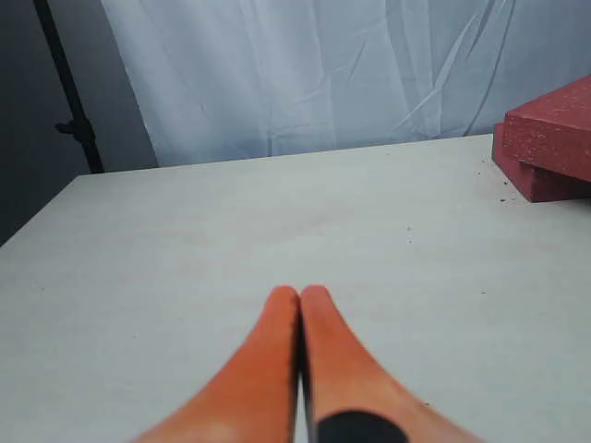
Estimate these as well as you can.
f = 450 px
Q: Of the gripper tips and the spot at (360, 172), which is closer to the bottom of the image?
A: The gripper tips.
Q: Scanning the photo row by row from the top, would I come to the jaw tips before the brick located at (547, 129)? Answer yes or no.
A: No.
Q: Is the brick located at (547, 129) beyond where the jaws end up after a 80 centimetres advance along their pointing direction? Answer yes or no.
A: No.
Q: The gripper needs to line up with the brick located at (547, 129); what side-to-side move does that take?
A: Right by 24.8 centimetres.
